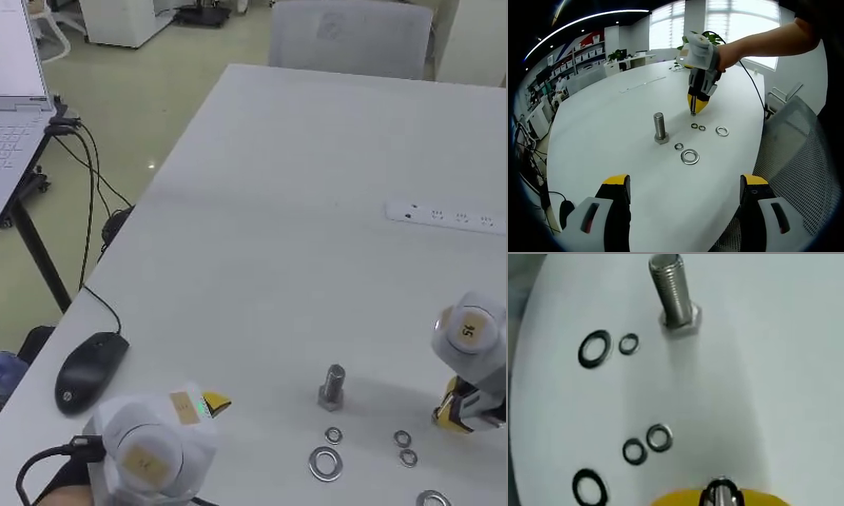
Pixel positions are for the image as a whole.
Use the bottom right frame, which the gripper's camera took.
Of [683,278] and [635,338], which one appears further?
[635,338]

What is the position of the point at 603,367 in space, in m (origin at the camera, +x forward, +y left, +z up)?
(0.167, 0.060, 0.011)

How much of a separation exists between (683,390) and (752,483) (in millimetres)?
80

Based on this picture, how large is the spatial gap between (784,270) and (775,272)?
1.1 cm

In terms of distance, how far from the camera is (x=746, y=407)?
5.32 inches

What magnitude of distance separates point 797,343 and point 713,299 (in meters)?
0.077

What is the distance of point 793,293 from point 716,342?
0.290 feet

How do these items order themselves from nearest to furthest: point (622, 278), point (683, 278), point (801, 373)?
point (683, 278)
point (801, 373)
point (622, 278)

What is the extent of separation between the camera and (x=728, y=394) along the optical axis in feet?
0.461

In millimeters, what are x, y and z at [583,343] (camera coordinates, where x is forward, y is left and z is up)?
(180, 86, 34)

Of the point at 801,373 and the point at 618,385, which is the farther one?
the point at 618,385

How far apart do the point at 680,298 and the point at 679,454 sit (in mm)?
101

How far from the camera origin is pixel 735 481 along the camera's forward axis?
0.398 feet

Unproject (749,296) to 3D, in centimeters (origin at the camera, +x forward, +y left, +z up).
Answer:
(16.3, -6.0, 7.3)

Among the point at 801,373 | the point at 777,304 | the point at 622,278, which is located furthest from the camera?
the point at 622,278

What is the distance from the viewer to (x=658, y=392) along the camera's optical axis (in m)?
0.151

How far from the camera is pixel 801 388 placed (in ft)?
0.430

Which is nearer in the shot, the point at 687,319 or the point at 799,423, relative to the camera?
the point at 799,423

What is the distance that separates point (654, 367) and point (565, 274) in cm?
20.4

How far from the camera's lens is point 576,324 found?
0.191 m

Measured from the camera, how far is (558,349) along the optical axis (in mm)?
187

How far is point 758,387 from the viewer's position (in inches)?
5.42

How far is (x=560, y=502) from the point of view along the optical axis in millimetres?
141
